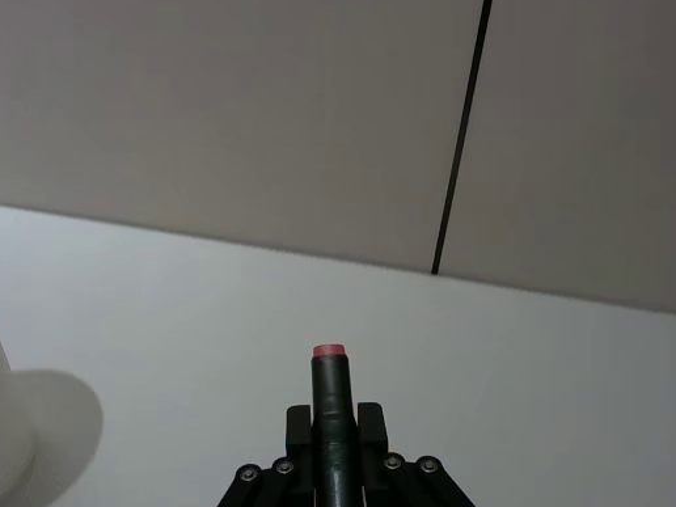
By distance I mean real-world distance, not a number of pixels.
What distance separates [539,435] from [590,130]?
165mm

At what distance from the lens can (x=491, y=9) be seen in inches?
10.12

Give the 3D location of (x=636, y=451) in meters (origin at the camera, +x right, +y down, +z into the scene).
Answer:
(0.147, 0.097, 0.254)

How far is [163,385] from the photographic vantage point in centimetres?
28.2

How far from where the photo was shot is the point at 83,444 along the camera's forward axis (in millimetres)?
249

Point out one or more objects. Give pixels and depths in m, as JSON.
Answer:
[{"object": "pen", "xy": [328, 391], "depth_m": 0.162}]

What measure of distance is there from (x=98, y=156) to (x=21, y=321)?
129 mm

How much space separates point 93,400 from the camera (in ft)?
0.887

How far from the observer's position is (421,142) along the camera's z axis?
1.022 ft

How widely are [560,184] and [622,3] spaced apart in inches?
3.91

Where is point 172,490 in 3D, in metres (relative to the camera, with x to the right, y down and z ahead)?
(-0.078, 0.112, 0.236)

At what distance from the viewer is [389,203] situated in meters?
0.345

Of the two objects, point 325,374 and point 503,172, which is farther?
point 503,172

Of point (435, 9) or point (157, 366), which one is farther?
point (157, 366)

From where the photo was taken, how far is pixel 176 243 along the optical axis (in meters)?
0.382

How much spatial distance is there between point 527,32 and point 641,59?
56mm

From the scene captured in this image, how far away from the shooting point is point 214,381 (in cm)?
28.5

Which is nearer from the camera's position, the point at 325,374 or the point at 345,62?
the point at 325,374
